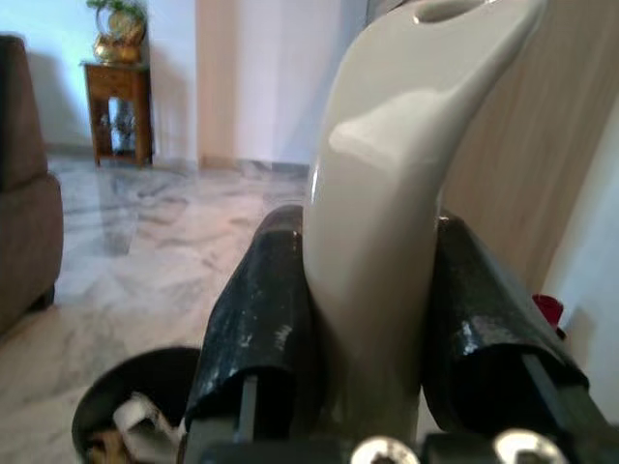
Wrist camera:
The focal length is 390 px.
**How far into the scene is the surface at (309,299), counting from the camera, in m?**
Somewhere near 0.064 metres.

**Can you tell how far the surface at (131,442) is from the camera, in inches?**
Roughly 26.8 inches from the viewpoint.

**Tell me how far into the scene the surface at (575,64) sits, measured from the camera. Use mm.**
Close to 911 millimetres.

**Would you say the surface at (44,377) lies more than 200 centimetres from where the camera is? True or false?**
False

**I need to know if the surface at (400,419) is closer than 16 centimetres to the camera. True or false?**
True

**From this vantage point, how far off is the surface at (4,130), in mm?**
I'd estimate 926 millimetres.

